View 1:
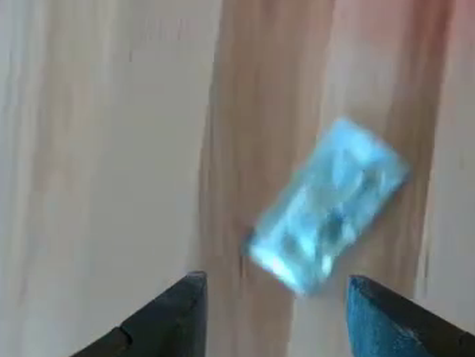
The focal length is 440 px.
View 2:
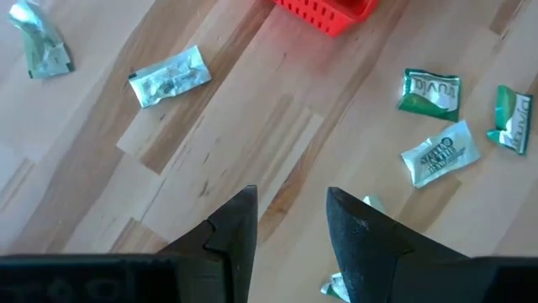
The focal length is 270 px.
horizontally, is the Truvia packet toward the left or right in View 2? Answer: Right
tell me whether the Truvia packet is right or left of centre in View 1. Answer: Right
